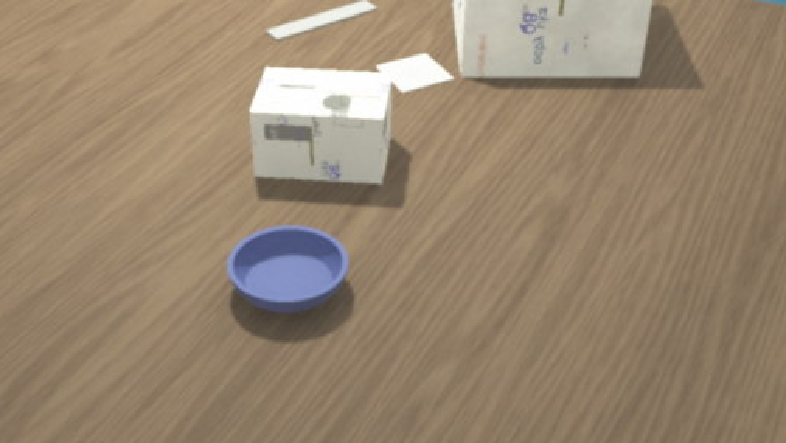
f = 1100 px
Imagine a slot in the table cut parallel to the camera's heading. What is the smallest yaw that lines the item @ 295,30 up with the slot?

54°

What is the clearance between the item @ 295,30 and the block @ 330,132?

0.160 m

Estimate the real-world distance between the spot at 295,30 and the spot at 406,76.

0.138 m

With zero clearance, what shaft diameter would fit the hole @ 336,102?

0.024 m

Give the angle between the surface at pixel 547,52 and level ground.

90°

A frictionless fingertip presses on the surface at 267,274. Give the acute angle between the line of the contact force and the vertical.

0°

